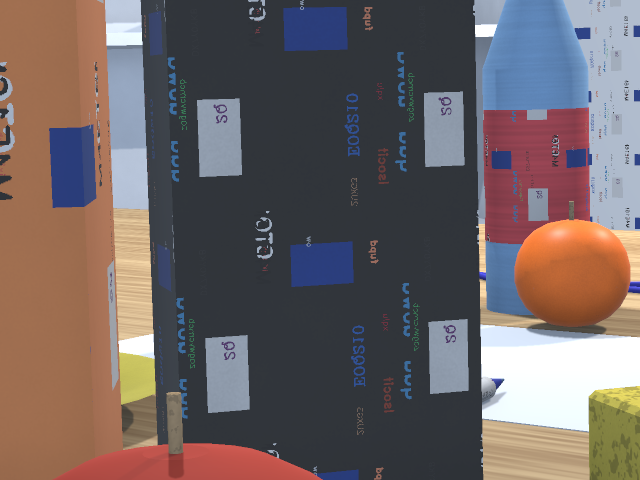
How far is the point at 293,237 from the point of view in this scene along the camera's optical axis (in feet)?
1.47

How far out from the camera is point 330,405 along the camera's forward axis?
0.46 metres

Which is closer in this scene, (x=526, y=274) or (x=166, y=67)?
(x=166, y=67)

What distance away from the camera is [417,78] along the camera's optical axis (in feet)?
1.49

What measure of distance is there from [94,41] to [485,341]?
0.37m

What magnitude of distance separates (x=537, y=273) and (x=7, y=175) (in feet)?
1.42

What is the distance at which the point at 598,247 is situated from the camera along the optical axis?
2.767ft

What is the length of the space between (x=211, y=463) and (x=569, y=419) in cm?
38.5

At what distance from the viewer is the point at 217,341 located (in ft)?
1.46

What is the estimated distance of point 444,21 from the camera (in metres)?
0.46

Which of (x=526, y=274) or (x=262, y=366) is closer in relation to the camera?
(x=262, y=366)

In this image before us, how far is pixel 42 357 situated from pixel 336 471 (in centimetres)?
9.1

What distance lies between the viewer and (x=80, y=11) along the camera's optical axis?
0.47 meters

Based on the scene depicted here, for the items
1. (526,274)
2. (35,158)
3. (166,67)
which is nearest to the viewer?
(166,67)

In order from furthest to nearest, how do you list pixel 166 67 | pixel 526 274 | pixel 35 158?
pixel 526 274 → pixel 35 158 → pixel 166 67

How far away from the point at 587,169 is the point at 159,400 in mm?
501

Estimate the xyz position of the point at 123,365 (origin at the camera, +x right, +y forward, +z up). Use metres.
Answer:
(-0.086, 0.715, -0.055)

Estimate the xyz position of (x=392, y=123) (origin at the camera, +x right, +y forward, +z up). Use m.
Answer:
(0.020, 0.454, 0.032)

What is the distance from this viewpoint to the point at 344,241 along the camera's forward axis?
45.3 centimetres

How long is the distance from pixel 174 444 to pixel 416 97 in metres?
0.20

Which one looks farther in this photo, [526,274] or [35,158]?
[526,274]

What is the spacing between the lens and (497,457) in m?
0.58

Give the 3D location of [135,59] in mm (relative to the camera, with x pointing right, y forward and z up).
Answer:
(-237, 2098, 232)
